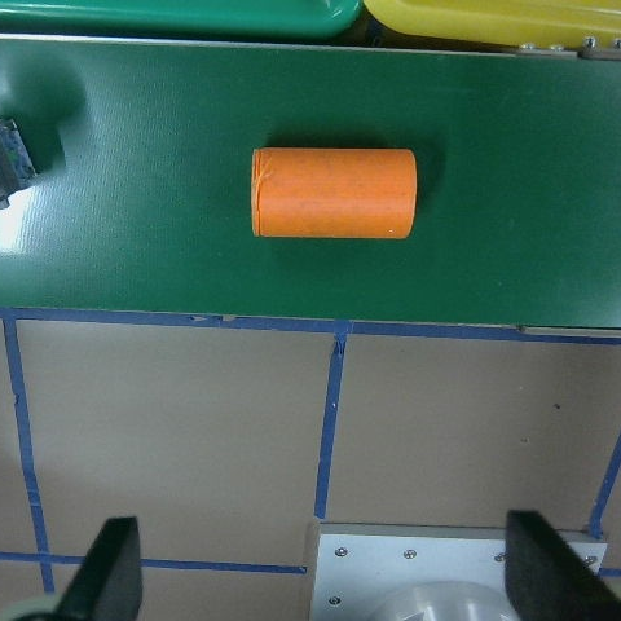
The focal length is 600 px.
The true width of the plain orange cylinder located at <311, 193> is 43 mm.
Based on the photo, the length of the plain orange cylinder located at <311, 193> is estimated at 78 mm.
